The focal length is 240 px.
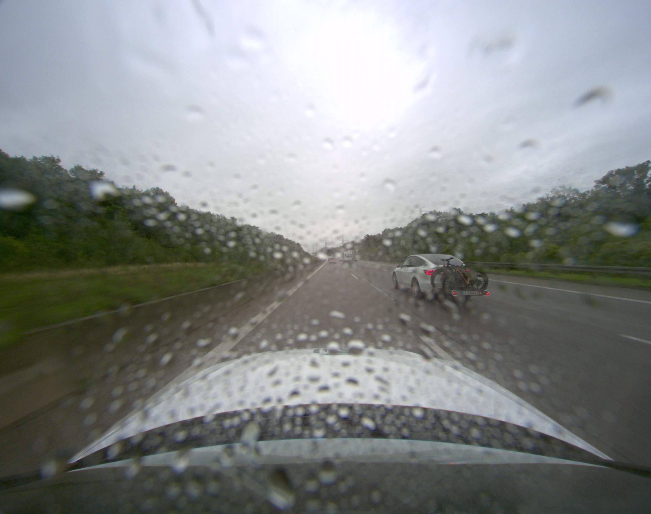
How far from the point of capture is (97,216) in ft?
154

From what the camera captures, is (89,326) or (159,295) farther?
(159,295)

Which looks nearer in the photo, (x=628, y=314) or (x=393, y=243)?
(x=628, y=314)

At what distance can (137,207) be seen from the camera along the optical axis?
49.2 metres

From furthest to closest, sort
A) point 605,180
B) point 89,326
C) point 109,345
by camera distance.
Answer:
1. point 605,180
2. point 109,345
3. point 89,326

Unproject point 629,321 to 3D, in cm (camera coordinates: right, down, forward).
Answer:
(645, 140, 525)

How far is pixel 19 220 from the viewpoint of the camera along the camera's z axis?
3241cm

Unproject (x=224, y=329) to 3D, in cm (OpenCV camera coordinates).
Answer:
(-230, 159, 531)

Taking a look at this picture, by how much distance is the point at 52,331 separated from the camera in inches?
110

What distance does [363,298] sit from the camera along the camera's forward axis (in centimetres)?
903

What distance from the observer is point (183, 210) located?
72.7 meters

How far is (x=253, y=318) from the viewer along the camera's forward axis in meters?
6.18

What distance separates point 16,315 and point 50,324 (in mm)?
442

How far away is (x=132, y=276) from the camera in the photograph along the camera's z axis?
5.32m

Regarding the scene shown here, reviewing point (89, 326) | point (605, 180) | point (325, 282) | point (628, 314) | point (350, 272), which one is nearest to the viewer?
point (89, 326)

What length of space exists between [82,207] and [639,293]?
62045 millimetres

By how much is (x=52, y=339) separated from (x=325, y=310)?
5.31 m

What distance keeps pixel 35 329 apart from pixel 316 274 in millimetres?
19394

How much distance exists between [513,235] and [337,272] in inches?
704

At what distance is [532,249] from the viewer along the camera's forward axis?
910 inches

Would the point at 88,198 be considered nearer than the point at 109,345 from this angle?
No

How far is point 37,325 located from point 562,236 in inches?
1350

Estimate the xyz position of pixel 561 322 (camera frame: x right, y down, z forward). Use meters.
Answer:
(4.98, 1.42, 5.24)
